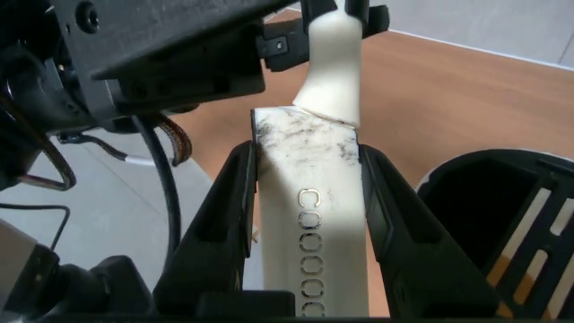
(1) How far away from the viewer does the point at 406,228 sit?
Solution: 88 millimetres
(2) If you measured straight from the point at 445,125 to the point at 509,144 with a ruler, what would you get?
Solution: 101 millimetres
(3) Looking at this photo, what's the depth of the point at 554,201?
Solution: 203 millimetres
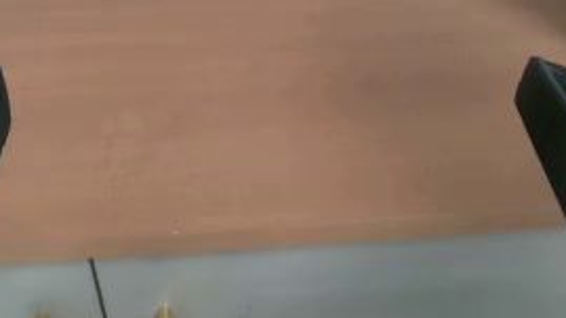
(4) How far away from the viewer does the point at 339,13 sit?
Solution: 536 millimetres
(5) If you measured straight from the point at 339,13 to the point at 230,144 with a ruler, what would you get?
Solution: 171 millimetres
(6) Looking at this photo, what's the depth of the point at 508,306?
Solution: 478 millimetres
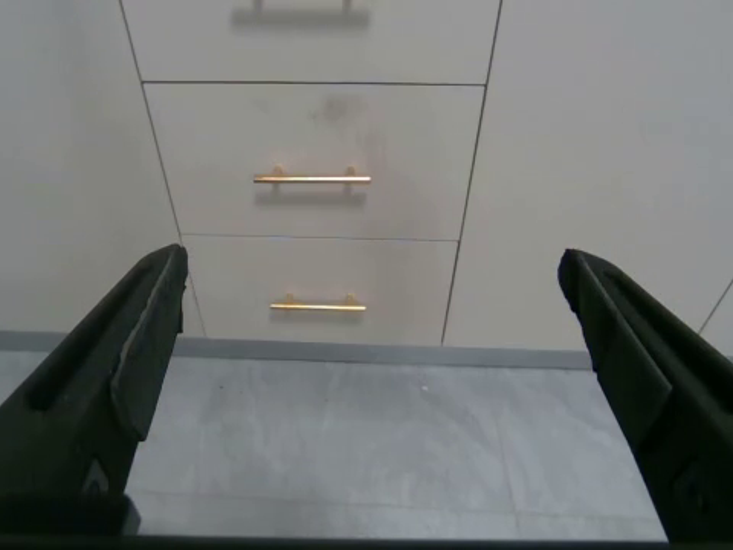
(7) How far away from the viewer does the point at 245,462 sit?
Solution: 812 millimetres
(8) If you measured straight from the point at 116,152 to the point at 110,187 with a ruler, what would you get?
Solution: 61 millimetres
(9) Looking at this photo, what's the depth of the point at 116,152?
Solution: 646 millimetres
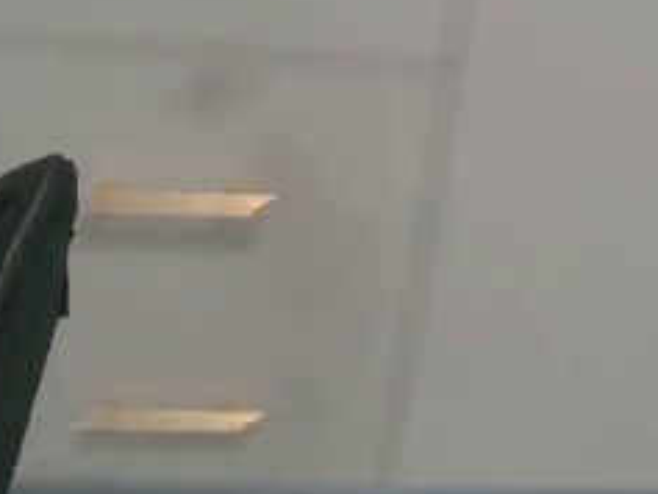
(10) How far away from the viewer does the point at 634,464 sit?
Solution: 979 millimetres
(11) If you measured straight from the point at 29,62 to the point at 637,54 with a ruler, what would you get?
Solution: 451 millimetres
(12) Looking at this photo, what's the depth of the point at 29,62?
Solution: 653 millimetres
